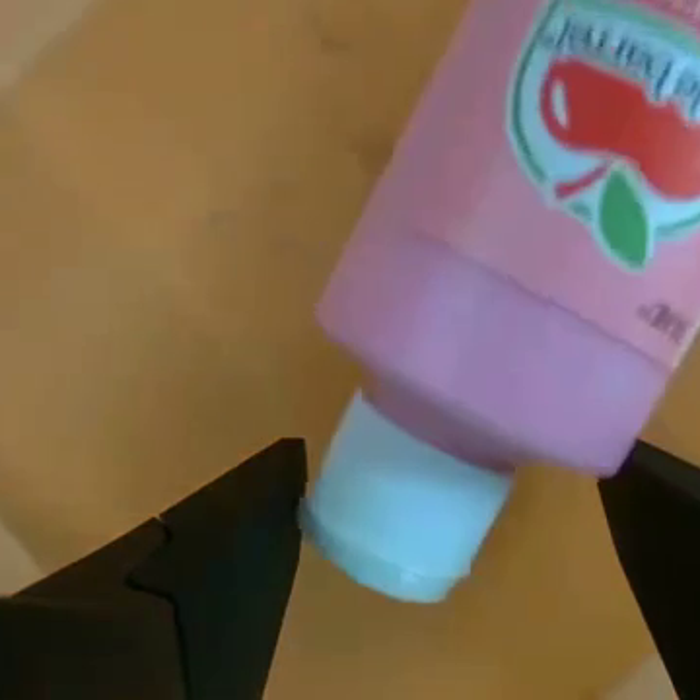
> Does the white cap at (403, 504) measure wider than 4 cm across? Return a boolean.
False
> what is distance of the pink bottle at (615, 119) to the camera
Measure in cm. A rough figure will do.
7 cm.
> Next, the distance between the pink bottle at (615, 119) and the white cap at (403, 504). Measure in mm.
55 mm.
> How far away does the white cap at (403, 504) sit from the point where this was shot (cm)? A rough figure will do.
9 cm.
